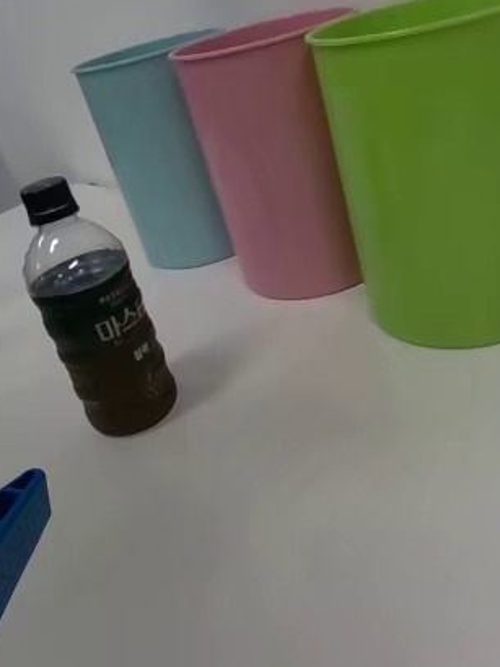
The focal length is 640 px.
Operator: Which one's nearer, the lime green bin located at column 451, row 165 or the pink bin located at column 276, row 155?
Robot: the lime green bin
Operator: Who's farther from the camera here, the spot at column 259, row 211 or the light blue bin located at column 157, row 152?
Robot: the light blue bin located at column 157, row 152
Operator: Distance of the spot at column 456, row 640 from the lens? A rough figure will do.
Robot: 280 millimetres
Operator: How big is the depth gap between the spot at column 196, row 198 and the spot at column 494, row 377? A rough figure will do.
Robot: 236 millimetres
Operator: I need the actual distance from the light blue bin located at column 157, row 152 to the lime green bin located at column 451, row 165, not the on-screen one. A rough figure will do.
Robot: 335 millimetres
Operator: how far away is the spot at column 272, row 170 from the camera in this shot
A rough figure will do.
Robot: 515 millimetres
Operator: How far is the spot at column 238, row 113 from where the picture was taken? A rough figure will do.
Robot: 494 millimetres
